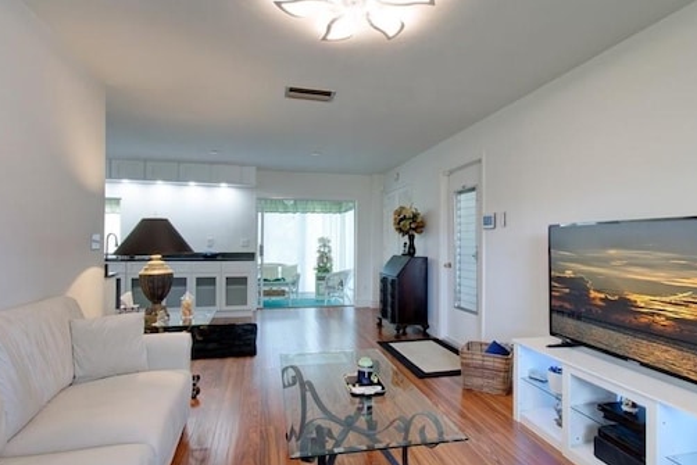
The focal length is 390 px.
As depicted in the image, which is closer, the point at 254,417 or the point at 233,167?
the point at 254,417

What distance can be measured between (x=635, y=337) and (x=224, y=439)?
2.39 m

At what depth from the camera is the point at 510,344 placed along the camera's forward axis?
3346 mm

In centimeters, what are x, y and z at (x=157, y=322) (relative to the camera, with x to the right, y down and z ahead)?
(-150, 72, 315)

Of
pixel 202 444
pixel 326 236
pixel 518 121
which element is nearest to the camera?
pixel 202 444

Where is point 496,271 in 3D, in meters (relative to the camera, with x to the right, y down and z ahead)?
(1.37, 0.36, 3.58)

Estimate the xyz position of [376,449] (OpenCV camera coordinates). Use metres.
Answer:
(0.12, 0.87, 1.55)

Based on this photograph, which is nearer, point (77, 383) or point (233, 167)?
point (77, 383)

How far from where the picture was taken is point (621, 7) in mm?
1979

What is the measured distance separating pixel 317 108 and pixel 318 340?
2691mm

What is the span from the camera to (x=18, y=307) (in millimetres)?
1991

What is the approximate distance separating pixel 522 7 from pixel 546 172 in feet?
4.40

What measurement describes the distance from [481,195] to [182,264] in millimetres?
4515

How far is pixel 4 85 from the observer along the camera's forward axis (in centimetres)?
199

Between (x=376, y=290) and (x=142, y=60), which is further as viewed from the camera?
(x=376, y=290)

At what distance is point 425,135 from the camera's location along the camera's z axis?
14.7ft

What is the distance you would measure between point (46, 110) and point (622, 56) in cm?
340

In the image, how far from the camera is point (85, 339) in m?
2.20

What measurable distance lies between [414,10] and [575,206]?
168 cm

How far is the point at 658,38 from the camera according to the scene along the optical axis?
2.10m

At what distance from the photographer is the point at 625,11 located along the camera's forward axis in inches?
79.3

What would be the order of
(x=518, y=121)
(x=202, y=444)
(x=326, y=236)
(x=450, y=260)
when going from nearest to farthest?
(x=202, y=444)
(x=518, y=121)
(x=450, y=260)
(x=326, y=236)

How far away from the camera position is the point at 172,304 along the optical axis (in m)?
6.19
